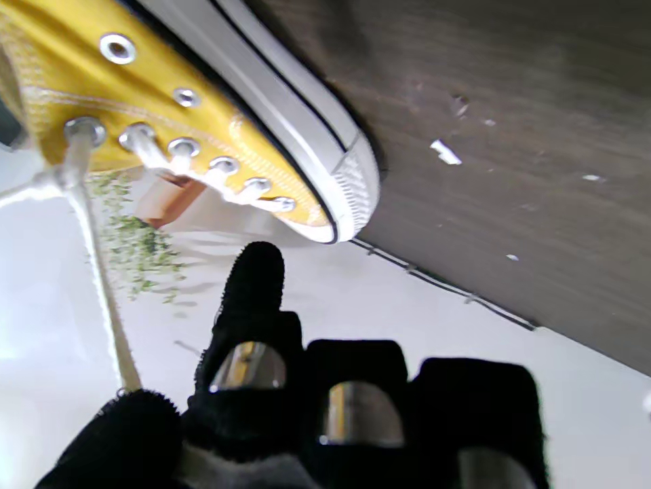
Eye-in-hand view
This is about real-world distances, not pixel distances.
spatial distance the spot at pixel 385,418 to the spot at pixel 331,68 ... 4.2in.
spatial distance the spot at pixel 59,313 to the spot at pixel 74,403 ... 5.0in.
the spot at pixel 228,228 camera distance ... 19.3in.
